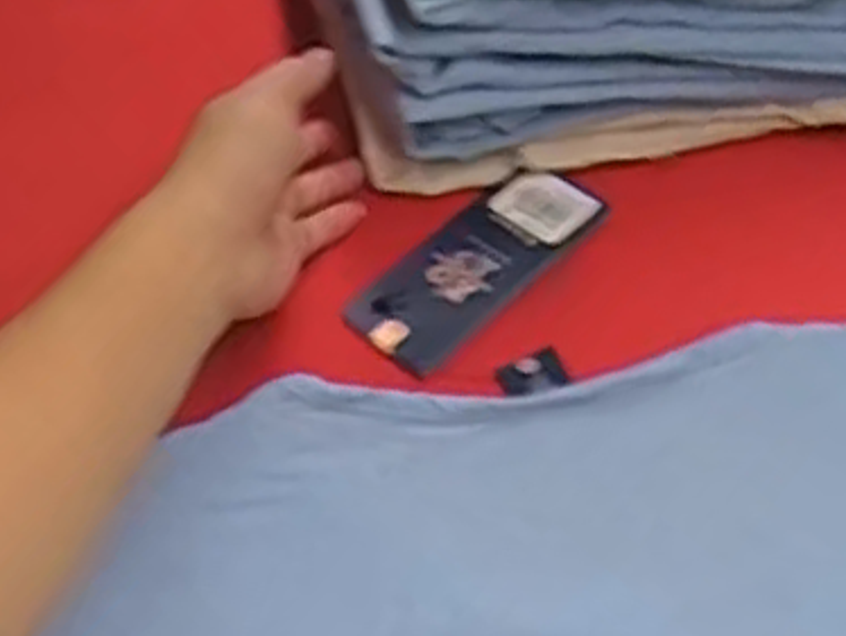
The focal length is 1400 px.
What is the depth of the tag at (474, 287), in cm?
58.2
